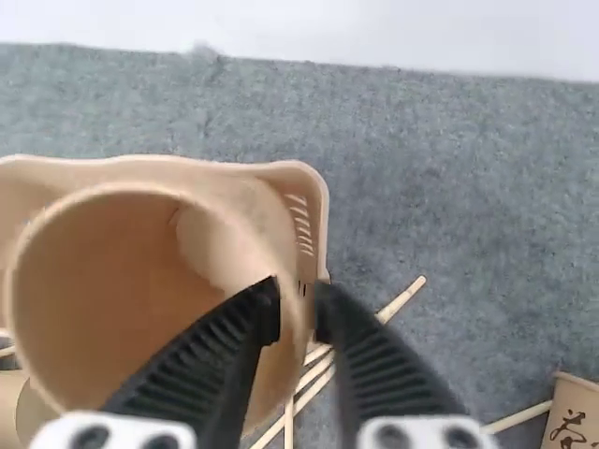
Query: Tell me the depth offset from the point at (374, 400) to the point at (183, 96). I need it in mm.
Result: Roughly 315mm farther from the camera.
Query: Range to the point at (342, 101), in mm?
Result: The camera is 389mm from the point at (342, 101).
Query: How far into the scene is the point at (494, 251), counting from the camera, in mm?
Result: Depth: 324mm.
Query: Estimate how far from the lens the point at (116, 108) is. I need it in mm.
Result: About 395mm from the camera.
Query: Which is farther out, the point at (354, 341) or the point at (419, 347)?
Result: Farther: the point at (419, 347)
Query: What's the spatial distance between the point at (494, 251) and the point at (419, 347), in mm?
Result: They're about 96mm apart.
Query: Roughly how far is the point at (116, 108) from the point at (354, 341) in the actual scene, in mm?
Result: Close to 375mm.
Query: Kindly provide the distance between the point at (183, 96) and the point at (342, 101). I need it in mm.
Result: My estimate is 149mm.
